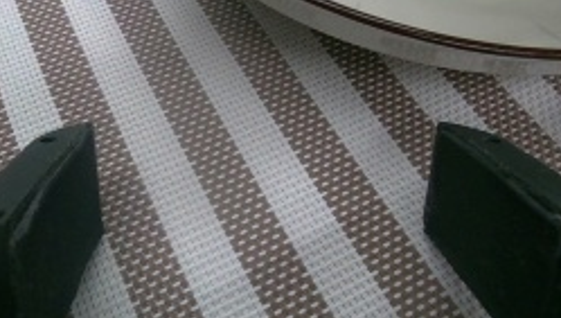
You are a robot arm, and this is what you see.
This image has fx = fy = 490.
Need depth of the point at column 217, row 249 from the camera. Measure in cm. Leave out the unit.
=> 10.2
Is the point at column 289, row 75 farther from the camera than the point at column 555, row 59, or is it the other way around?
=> point at column 289, row 75
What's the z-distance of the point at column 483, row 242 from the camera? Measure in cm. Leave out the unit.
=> 8.0
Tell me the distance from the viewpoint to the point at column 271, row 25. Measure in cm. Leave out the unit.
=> 13.1
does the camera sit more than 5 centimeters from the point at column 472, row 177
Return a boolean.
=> True
